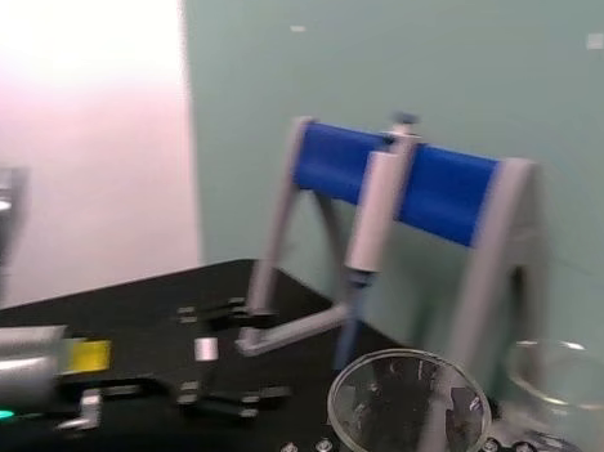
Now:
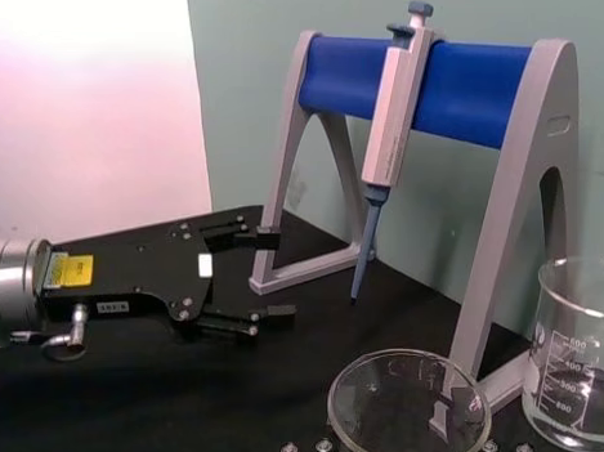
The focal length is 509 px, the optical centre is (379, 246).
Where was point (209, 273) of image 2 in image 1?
[212, 357]
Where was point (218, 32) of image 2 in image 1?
[214, 94]
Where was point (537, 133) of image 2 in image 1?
[506, 239]
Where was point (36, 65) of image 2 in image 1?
[38, 120]
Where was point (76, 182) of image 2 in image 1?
[69, 230]
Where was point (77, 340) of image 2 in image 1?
[94, 424]
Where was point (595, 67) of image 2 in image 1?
[559, 171]
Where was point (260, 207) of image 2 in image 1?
[250, 262]
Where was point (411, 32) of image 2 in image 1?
[397, 140]
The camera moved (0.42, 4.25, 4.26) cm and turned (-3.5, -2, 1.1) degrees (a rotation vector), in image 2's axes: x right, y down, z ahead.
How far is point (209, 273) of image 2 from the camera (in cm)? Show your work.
Same point in image 1: (212, 357)
Lens distortion: small
Without the rotation = (212, 357) rotated by (3.5, 2, -1.1) degrees = (235, 327)
Shift in y = 327 - 273 = 54 px
Pixels from centre = 327 - 246 = 81 px
Depth = (focal length * move down - pixels from centre * move ahead) / shift = (509 * 4.25 - 81 * 4.26) / 54 = (2163.25 - 345.06) / 54 = 1818.19 / 54 = 33.7 cm
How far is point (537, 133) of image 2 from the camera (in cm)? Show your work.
Same point in image 1: (506, 239)
Lens distortion: small
Without the rotation = (506, 239) rotated by (3.5, 2, -1.1) degrees = (525, 205)
Shift in y = 205 - 133 = 72 px
Pixels from centre = 205 - 246 = -41 px
Depth = (focal length * move down - pixels from centre * move ahead) / shift = (509 * 4.25 - (-41) * 4.26) / 72 = (2163.25 - (-174.66)) / 72 = 2337.91 / 72 = 32.5 cm
